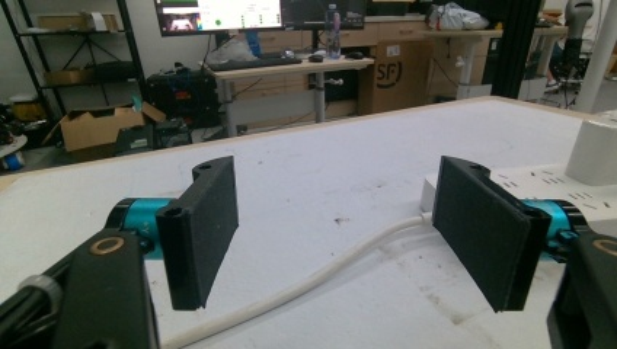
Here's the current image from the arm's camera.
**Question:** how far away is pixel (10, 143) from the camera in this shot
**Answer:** about 2.24 meters

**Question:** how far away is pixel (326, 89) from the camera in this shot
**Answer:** about 2.70 meters

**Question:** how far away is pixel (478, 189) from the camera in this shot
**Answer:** about 0.09 meters

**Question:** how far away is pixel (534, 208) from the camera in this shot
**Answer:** about 0.07 meters

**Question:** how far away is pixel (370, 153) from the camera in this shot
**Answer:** about 0.40 meters

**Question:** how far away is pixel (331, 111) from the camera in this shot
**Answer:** about 2.81 meters

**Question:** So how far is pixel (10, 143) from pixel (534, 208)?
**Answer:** about 3.08 meters

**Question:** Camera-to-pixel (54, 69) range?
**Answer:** about 2.65 meters

